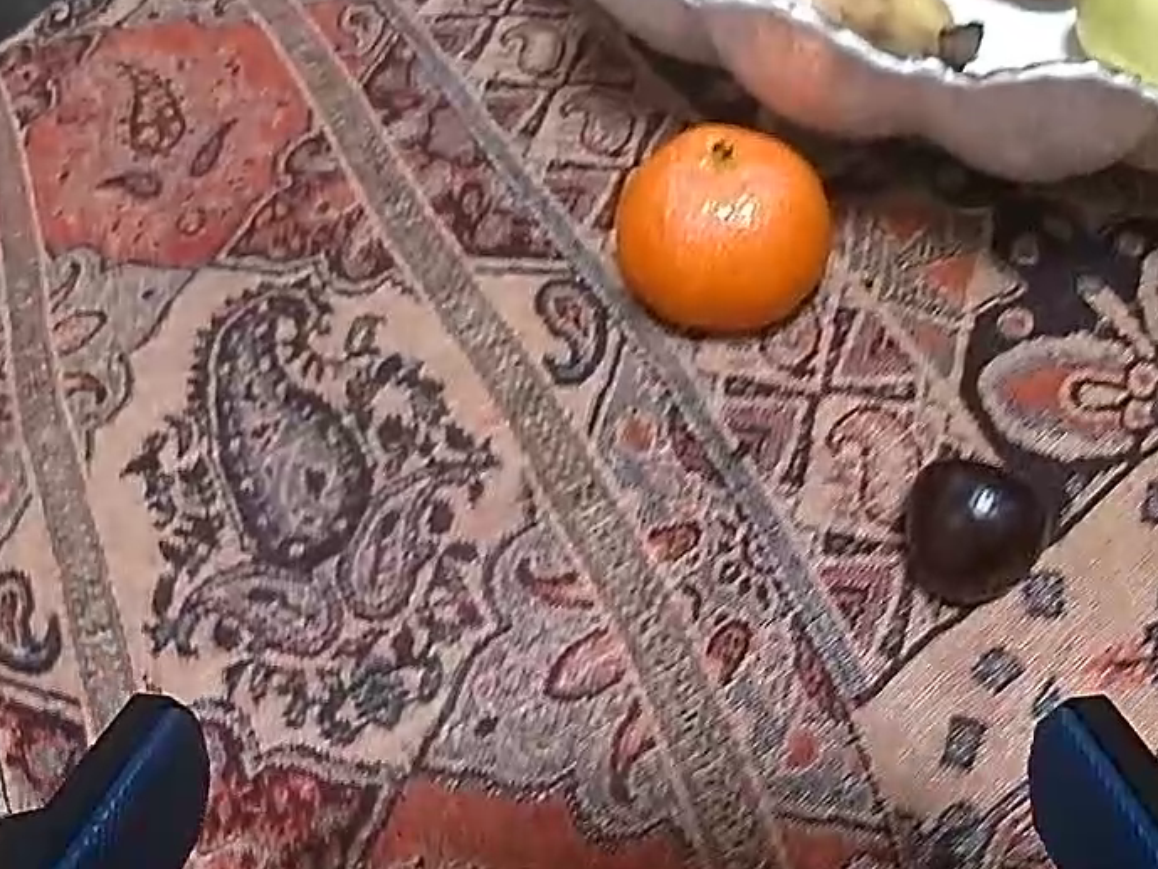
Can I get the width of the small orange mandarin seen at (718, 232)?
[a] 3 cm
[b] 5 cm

[b]

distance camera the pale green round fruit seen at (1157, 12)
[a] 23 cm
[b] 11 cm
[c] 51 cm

[a]

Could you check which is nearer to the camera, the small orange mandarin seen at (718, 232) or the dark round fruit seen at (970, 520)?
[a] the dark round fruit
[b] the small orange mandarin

[a]

